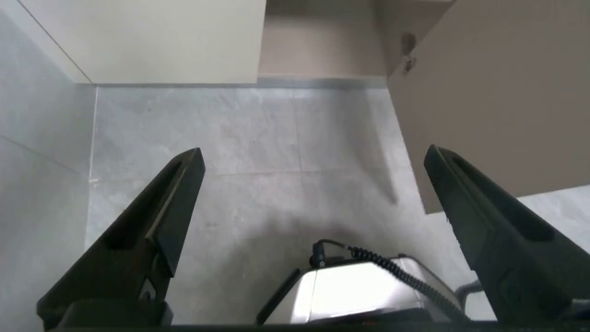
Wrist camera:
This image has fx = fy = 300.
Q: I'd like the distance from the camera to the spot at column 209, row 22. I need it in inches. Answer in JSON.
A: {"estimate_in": 22.0}
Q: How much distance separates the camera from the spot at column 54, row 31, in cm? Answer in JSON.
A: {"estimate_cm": 53.3}
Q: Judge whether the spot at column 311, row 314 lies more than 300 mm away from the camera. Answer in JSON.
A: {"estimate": true}
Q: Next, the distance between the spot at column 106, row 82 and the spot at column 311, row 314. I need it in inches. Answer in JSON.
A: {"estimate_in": 27.0}
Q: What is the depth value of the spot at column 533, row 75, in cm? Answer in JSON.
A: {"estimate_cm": 46.8}
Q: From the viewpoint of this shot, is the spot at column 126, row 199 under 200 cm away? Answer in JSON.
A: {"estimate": true}
